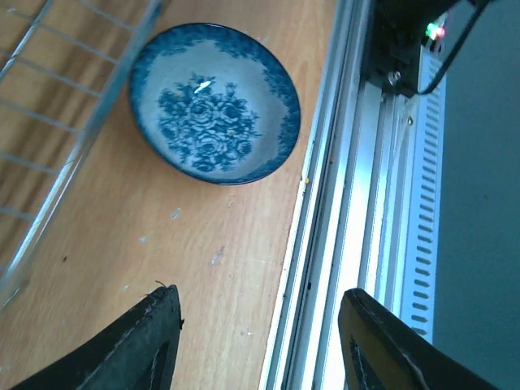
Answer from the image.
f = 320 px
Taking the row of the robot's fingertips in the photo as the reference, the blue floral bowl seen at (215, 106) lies above it.
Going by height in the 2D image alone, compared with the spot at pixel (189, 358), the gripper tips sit higher.
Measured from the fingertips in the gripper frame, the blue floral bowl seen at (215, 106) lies 3.8 cm to the left, 2.2 cm up and 19.4 cm forward.
